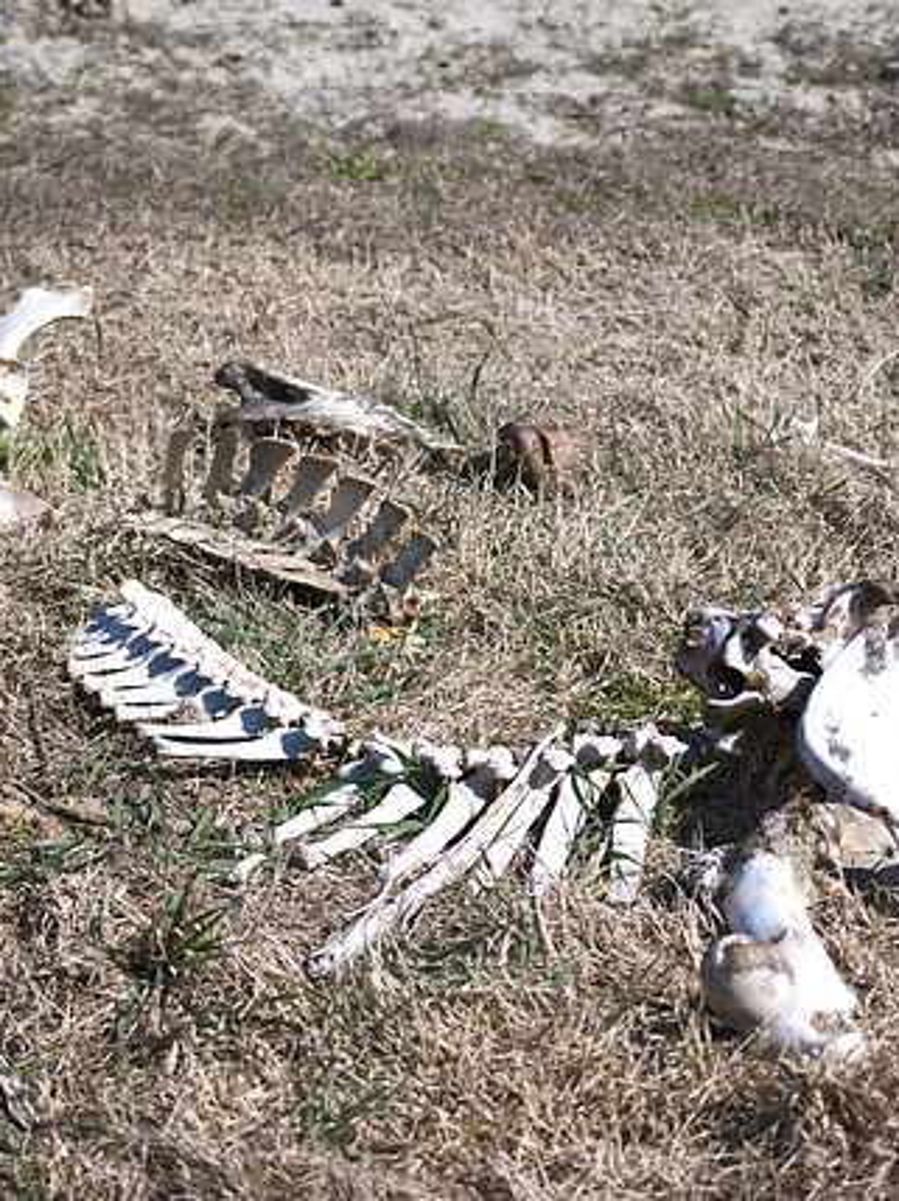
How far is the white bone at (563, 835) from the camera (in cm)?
269.9
